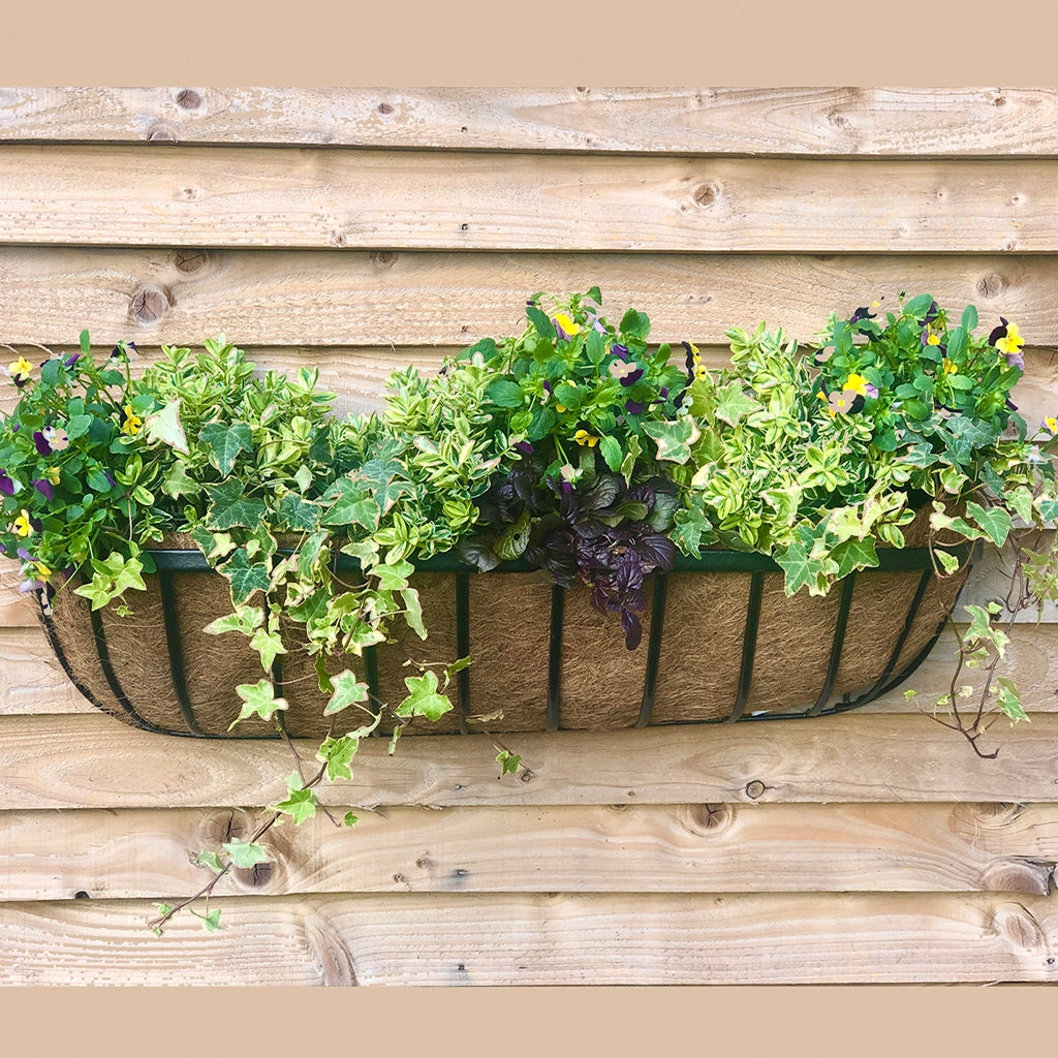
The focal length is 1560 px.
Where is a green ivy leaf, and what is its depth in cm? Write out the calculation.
Pixel: (232, 507)
Opposite edges: (207, 494), (263, 517)
Apparent span = √((263 − 207)² + (517 − 494)²) = 61 px
Actual span ≈ 4.8 cm
Distance from the camera = focal length × actual span / apparent span = 1560 × 4.8 / 61 = 122.8 cm
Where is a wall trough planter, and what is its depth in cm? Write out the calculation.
Pixel: (529, 649)
Opposite edges: (59, 661), (941, 629)
Apparent span = √((941 − 59)² + (661 − 629)²) = 883 px
Actual span ≈ 73.5 cm
Distance from the camera = focal length × actual span / apparent span = 1560 × 73.5 / 883 = 129.9 cm
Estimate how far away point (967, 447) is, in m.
1.242
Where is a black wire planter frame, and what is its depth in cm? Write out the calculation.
Pixel: (554, 648)
Opposite edges: (58, 654), (940, 622)
Apparent span = √((940 − 58)² + (654 − 622)²) = 883 px
Actual span ≈ 72.6 cm
Distance from the camera = focal length × actual span / apparent span = 1560 × 72.6 / 883 = 128.3 cm
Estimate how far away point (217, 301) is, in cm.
138.0
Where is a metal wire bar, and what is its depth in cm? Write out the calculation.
Pixel: (177, 650)
Opposite edges: (164, 569), (193, 735)
Apparent span = √((193 − 164)² + (735 − 569)²) = 169 px
Actual span ≈ 13.7 cm
Distance from the camera = focal length × actual span / apparent span = 1560 × 13.7 / 169 = 126.5 cm
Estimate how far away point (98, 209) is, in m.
1.361
